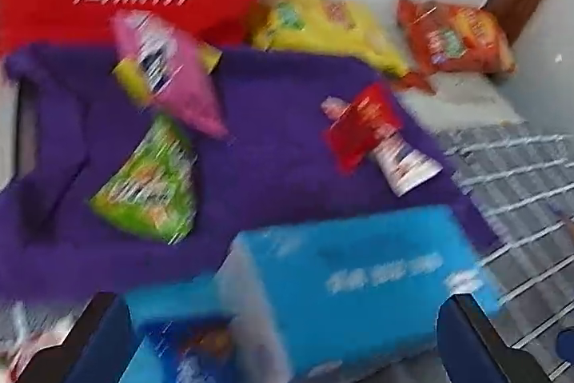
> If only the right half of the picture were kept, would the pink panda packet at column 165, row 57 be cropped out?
Yes
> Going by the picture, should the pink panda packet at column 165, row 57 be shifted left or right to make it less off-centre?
Right
